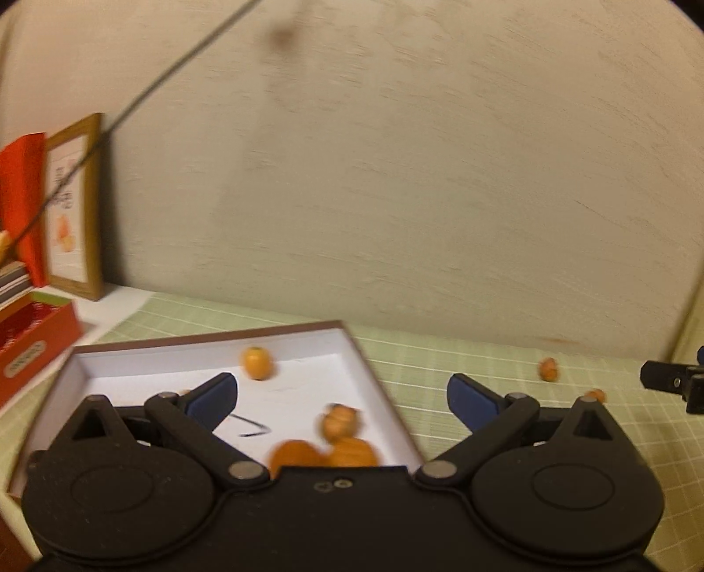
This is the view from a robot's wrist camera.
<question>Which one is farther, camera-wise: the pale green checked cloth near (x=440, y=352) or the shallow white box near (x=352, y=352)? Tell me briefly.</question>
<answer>The pale green checked cloth is further away.</answer>
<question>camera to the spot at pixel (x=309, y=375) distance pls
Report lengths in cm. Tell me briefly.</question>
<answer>That's 34.6 cm.</answer>
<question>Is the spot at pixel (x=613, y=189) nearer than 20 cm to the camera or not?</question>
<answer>No</answer>
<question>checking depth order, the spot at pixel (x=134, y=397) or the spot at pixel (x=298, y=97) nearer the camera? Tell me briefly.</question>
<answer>Going with the spot at pixel (x=134, y=397).</answer>
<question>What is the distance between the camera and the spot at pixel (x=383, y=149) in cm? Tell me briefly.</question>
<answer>It's 36.9 cm away.</answer>
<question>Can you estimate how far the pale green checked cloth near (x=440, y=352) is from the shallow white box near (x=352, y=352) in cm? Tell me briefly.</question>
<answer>Approximately 12.5 cm.</answer>
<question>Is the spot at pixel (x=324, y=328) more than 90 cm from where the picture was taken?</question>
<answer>No</answer>
